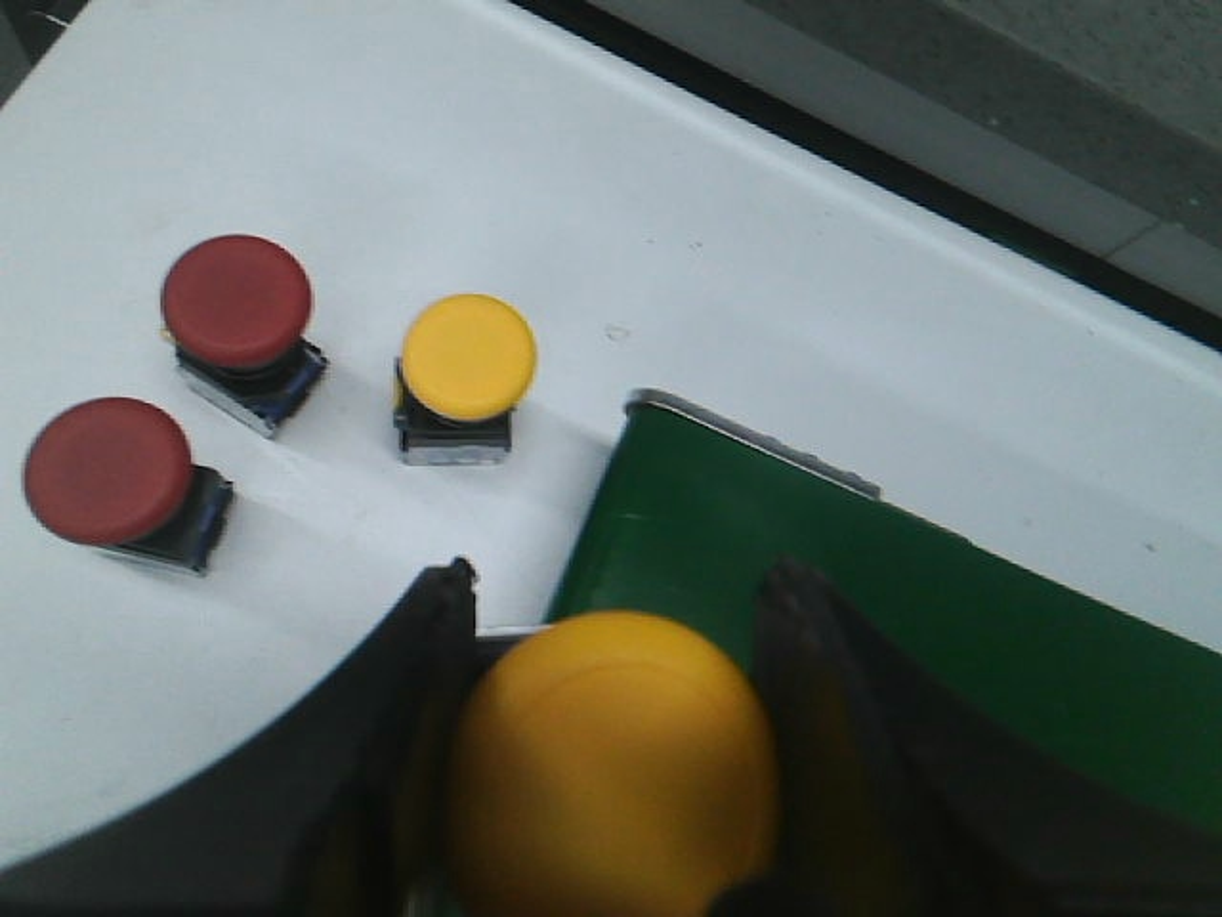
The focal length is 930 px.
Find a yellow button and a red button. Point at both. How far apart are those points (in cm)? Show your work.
Yellow button: pixel (468, 348), depth: about 26.6 cm
Red button: pixel (107, 467), depth: about 23.6 cm
Gap across the image: about 9.1 cm
Depth gap = 26.6 - 23.6 = 3.0 cm
Straight-line distance = sqrt(gap across the image^2 + depth gap^2) = sqrt(9.1^2 + 3.0^2) = 9.6 cm
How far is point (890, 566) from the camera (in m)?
0.278
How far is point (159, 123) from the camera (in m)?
0.343
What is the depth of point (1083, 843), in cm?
6.4
